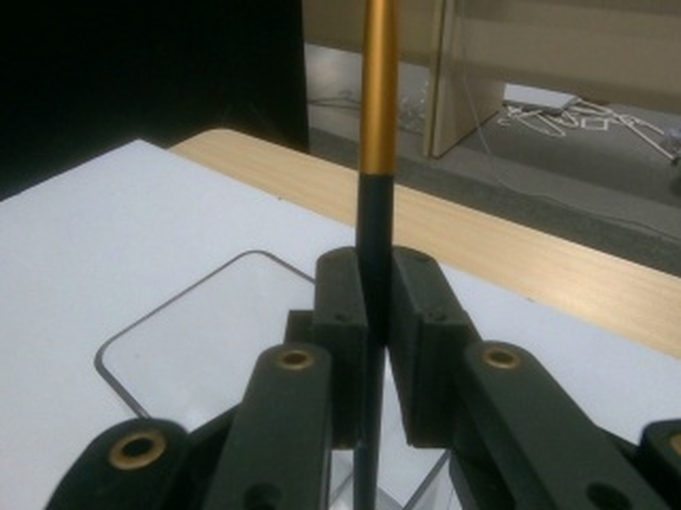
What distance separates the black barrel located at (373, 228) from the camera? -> 98 mm
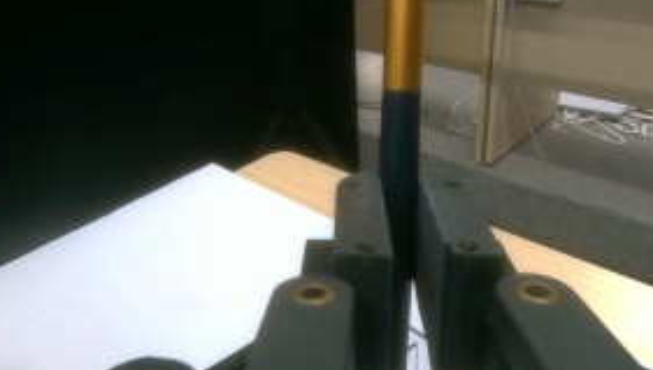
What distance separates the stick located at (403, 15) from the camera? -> 97 mm
